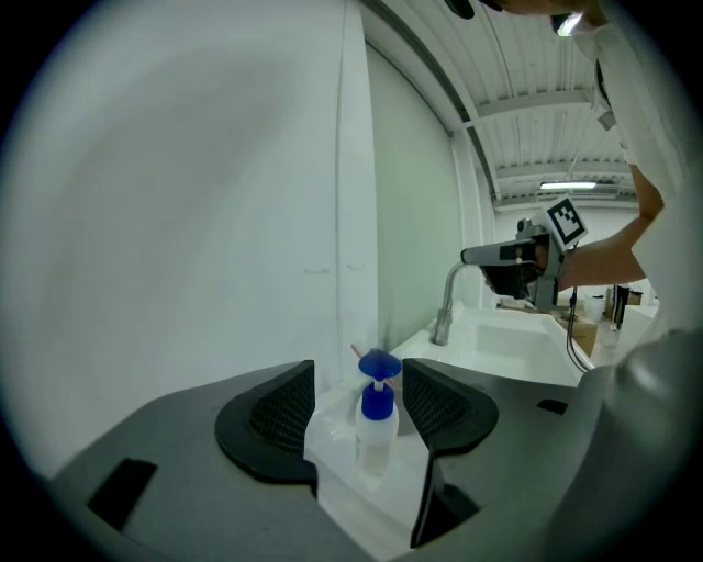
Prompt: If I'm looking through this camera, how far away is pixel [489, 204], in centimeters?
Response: Around 219.6 cm

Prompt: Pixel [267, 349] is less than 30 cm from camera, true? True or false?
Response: True

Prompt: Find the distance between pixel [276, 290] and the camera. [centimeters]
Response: Around 19.3 cm

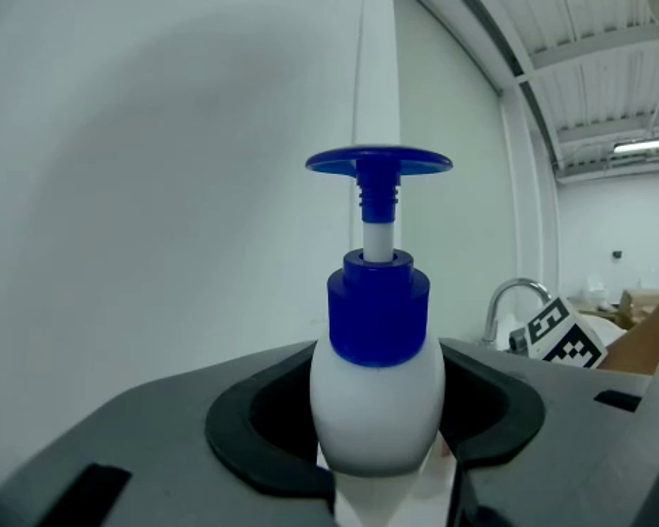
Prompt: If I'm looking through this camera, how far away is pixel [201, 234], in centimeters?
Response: Around 18.9 cm

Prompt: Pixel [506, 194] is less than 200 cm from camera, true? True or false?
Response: True

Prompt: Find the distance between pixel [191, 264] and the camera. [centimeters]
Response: Around 18.7 cm

